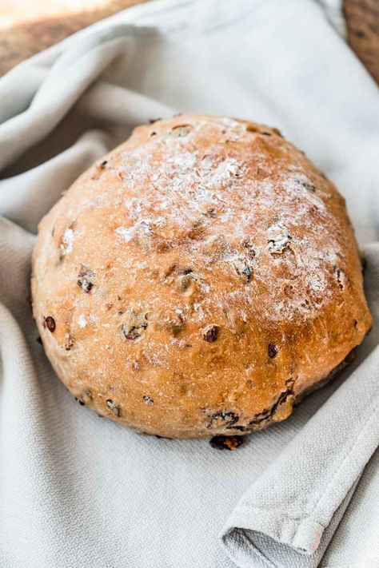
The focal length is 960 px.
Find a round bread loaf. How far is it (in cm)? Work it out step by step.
Position in the image: (197, 280)
Opposite edges: (41, 338), (349, 225)
Apparent size = sqrt((349 - 41)^2 + (338 - 225)^2) = 328 px
Real size: about 20.5 cm
Distance from the camera = focal length * real size / apparent size = 960 * 20.5 / 328 = 60.0 cm
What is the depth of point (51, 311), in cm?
61.3
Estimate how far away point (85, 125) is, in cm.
76.7
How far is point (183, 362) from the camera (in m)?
0.580
